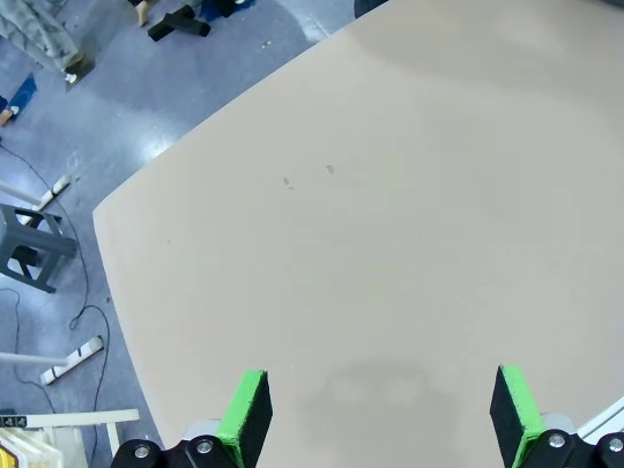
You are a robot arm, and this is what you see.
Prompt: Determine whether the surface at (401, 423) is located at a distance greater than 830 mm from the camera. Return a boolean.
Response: False

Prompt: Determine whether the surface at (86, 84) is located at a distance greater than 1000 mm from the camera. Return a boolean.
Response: True

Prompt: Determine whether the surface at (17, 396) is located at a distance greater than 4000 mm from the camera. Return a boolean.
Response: False

